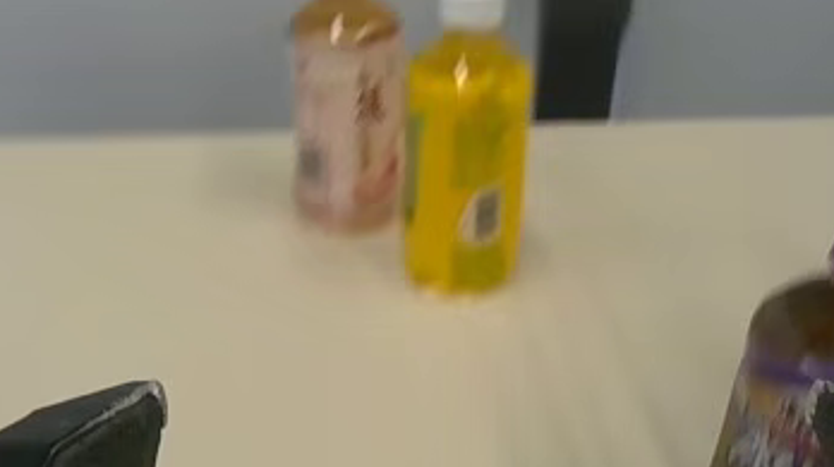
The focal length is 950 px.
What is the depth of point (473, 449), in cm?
39.6
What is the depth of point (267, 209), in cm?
56.2
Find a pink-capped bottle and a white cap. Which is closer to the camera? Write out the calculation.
Pink-capped bottle: pixel (348, 68), depth ≈ 48.5 cm
White cap: pixel (470, 5), depth ≈ 41.8 cm
Depths: 41.8 < 48.5
Closer: white cap
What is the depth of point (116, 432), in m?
0.09
